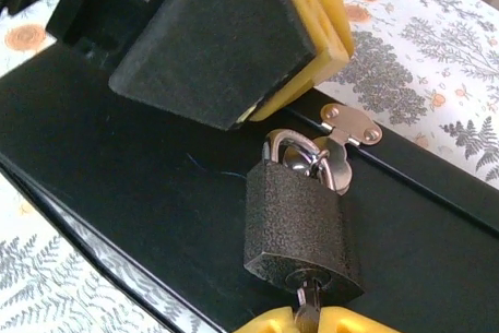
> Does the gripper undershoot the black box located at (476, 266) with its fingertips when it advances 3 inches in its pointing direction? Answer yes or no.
no
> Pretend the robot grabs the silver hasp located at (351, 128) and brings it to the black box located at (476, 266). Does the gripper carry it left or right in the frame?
right
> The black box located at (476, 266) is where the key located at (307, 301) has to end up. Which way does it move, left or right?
right
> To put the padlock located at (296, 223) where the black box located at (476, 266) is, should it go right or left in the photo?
right
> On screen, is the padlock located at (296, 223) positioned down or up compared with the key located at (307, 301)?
up
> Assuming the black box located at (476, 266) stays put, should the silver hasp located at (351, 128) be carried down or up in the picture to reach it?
down
